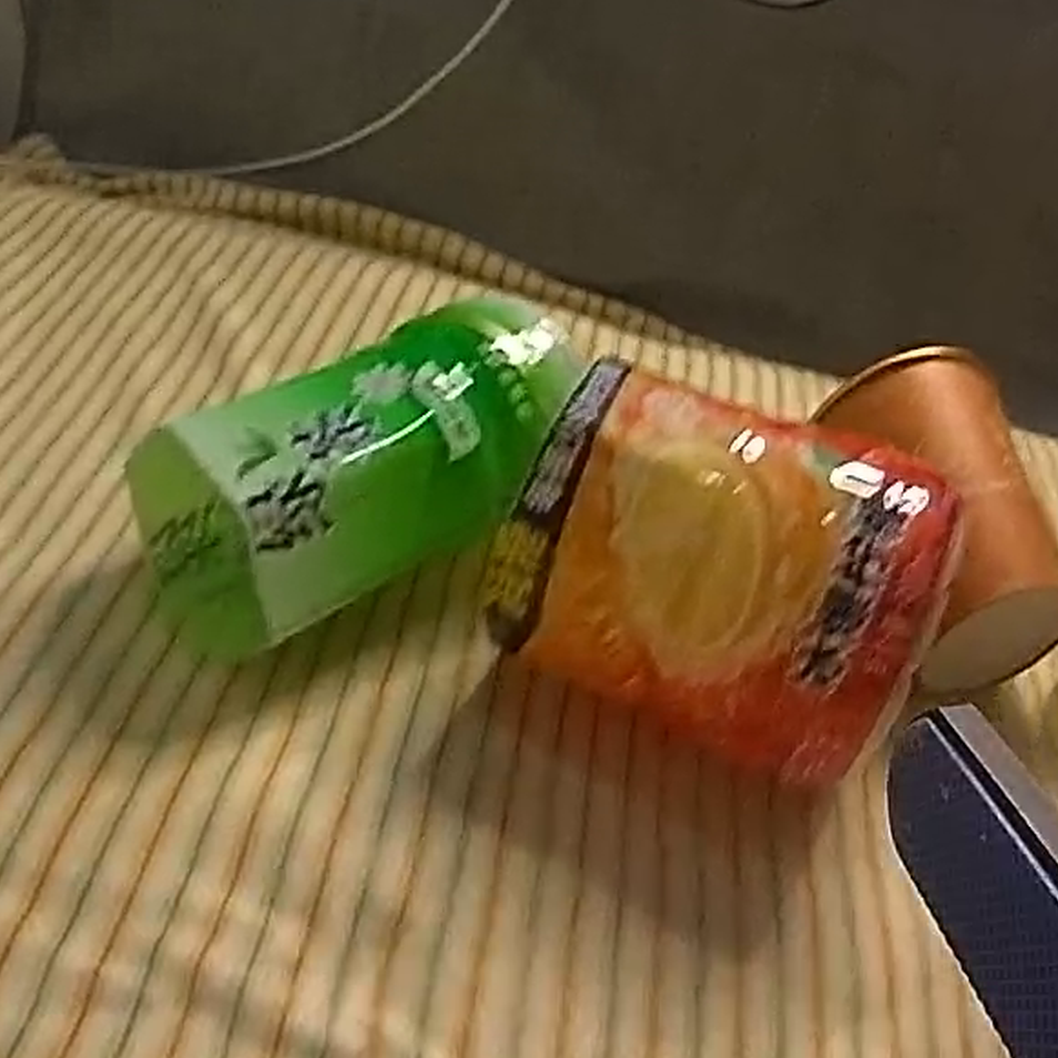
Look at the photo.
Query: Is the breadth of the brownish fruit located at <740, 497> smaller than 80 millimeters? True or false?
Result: brownish fruit not visible
Query: At which pixel can you see the green cup, and how far away, in millimeters?
Result: <345, 472>, 254 millimeters
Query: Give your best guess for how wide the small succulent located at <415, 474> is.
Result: small succulent not found
